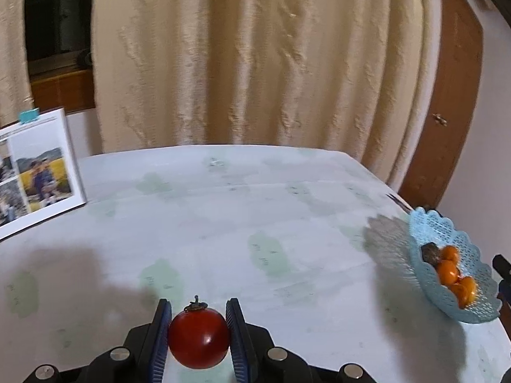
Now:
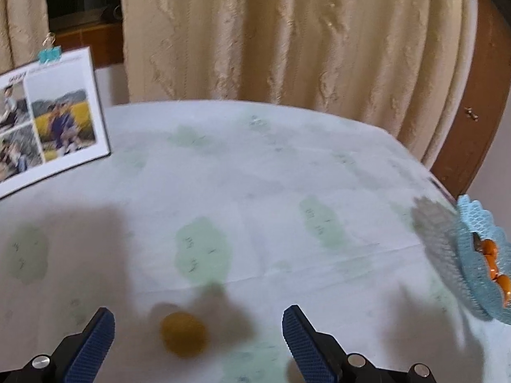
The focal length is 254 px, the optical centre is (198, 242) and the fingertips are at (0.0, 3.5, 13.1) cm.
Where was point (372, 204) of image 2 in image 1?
[321, 231]
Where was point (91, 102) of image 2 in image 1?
[67, 158]
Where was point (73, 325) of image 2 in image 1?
[61, 349]
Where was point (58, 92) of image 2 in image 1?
[38, 150]
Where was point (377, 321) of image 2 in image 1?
[317, 336]
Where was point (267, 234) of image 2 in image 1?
[216, 269]
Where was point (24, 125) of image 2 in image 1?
[11, 180]
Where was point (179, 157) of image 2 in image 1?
[144, 204]
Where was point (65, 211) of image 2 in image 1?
[49, 254]
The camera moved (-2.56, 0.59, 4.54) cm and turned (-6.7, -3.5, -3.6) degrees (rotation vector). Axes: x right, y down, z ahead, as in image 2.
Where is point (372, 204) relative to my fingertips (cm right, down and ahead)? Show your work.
Match in image 1: (321, 231)
Lens distortion: too large to triangulate
Depth by eye ≈ 25.0 cm
Right of the camera ≈ 20.8 cm
Down from the camera ≈ -4.5 cm
From the fingertips = (right, down, depth) - fingertips = (20.8, -4.5, 25.0) - (0.0, 3.5, 13.1) = (20.8, -8.0, 11.9) cm
If I closed now, would that point be between the fingertips? no
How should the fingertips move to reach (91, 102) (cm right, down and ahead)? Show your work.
Match in image 1: (67, 158)
Lens distortion: too large to triangulate
Depth by eye ≈ 24.1 cm
Right of the camera ≈ -12.3 cm
Down from the camera ≈ -16.2 cm
From the fingertips = (right, down, depth) - fingertips = (-12.3, -16.2, 24.1) - (0.0, 3.5, 13.1) = (-12.3, -19.7, 11.0) cm
If I closed now, would that point be between the fingertips? no
